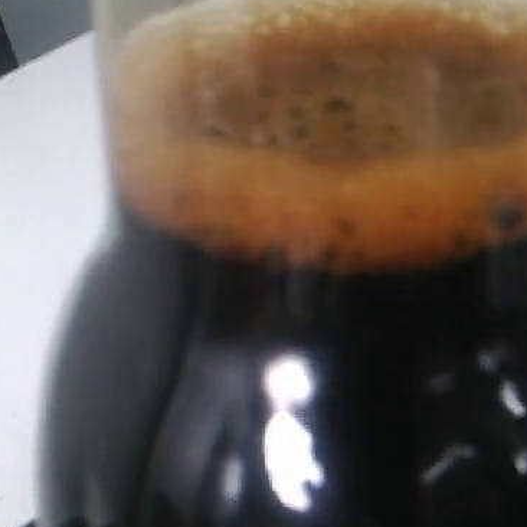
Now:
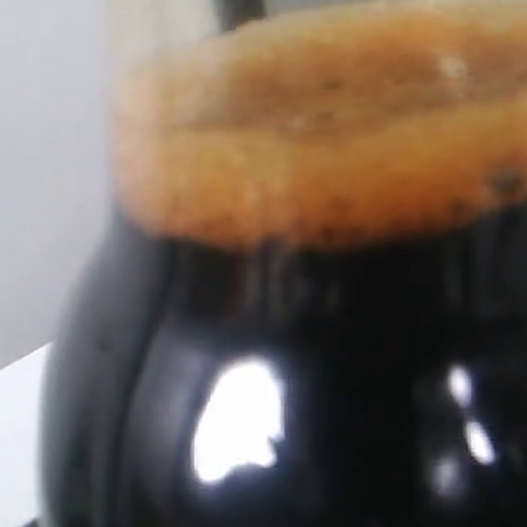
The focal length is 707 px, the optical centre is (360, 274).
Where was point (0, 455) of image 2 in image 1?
out of view
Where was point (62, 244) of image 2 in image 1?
out of view
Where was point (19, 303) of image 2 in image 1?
out of view
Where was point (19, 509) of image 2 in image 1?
out of view
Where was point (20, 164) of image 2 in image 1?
out of view
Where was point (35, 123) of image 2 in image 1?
out of view
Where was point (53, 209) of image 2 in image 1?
out of view
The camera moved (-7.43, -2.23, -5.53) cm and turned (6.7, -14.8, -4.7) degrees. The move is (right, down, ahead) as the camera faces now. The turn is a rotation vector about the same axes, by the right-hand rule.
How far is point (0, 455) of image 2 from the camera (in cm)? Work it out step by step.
Same point in image 1: out of view, so can't triangulate
Depth by eye ≈ 47.2 cm
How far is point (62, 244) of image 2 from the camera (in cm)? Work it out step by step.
Same point in image 1: out of view, so can't triangulate
Depth by eye ≈ 63.3 cm
